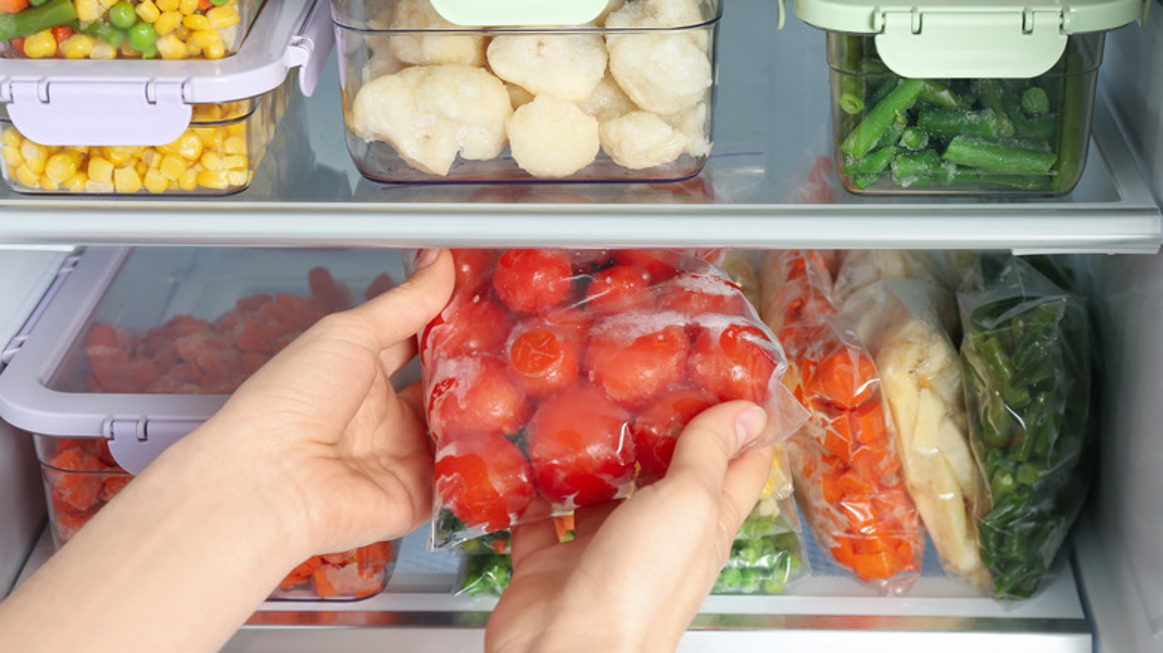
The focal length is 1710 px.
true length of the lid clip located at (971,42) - 3in
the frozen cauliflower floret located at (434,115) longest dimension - 3in
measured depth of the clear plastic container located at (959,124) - 32in
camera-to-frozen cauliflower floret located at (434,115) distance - 33in
